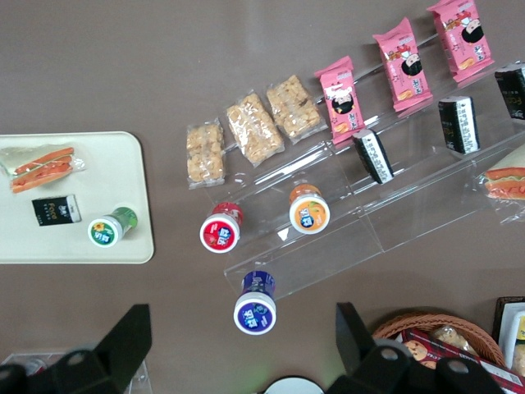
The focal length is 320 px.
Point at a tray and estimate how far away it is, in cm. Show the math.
Location: (111, 182)
Opposite edges: (76, 133), (77, 263)
Apparent size = √((77 − 76)² + (263 − 133)²) = 130 px
Physical size ≈ 27.0 cm
Depth = focal length × physical size / apparent size = 320 × 27.0 / 130 = 66.5 cm
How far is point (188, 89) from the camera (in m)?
0.558
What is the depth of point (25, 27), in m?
0.545
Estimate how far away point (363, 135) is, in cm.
43.1
